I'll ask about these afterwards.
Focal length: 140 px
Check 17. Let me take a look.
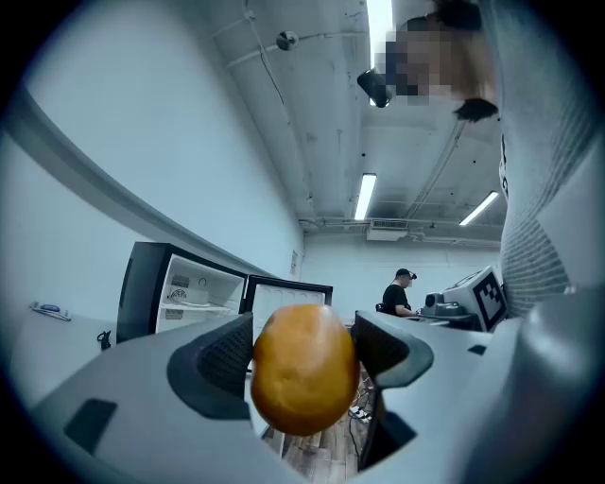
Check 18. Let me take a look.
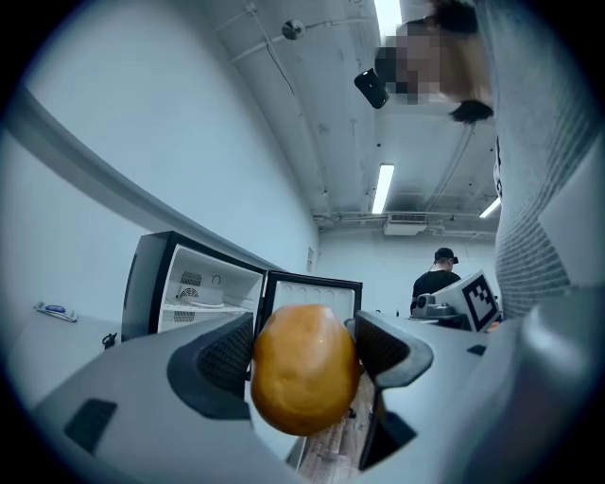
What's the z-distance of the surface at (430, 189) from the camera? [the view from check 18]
7.5 feet

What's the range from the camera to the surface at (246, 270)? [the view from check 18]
1.6 feet

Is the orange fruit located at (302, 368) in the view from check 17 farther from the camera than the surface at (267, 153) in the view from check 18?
no

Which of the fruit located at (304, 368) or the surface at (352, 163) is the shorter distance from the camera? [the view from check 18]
the fruit located at (304, 368)

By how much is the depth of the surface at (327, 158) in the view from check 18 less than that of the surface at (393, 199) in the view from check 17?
2.0 feet

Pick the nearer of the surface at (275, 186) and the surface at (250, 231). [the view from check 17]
the surface at (250, 231)

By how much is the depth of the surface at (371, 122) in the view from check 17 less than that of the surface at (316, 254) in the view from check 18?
6.8 feet

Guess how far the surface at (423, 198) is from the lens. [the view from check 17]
7.8 feet

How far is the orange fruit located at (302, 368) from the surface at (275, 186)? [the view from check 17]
8.2 feet

